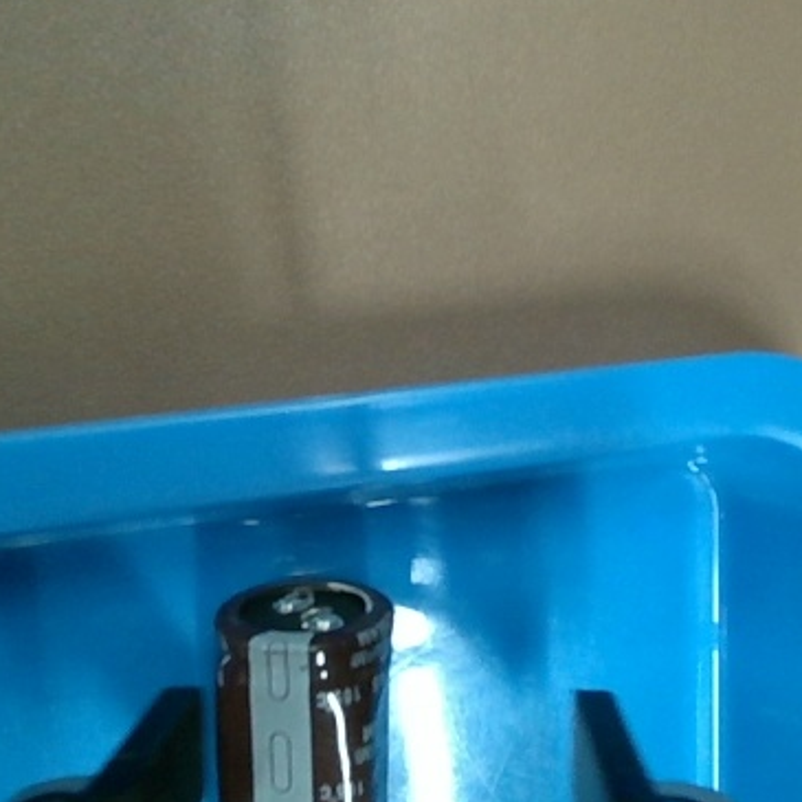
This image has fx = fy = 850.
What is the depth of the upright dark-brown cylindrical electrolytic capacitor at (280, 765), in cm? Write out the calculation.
Physical size ≈ 2.7 cm
Edges: (218, 765), (387, 765)
Size in the image = 387 - 218 = 169 px
Distance from the camera = focal length · physical size / size in the image = 850 · 2.7 / 169 = 13.6 cm
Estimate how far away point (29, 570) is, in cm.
14.8
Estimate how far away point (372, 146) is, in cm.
14.9
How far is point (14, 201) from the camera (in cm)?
13.9
